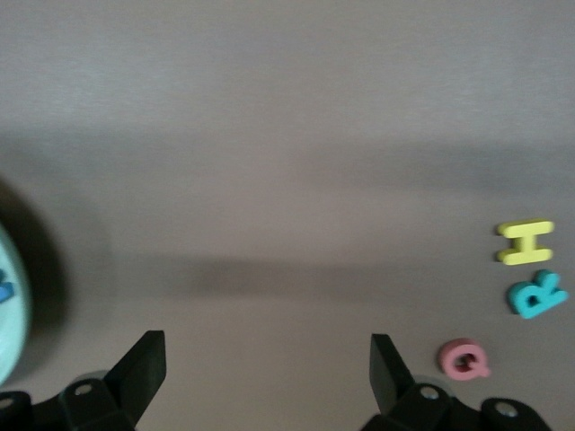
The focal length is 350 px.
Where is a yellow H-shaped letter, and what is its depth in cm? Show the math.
Position in the image: (526, 251)
Edges: (522, 220), (528, 262)
Apparent size = sqrt((528 - 522)^2 + (262 - 220)^2) = 42 px
Real size ≈ 3.1 cm
Depth = focal length * real size / apparent size = 350 * 3.1 / 42 = 25.8 cm
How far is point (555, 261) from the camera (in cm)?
25.2
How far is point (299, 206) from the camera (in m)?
0.24
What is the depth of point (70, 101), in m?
0.22
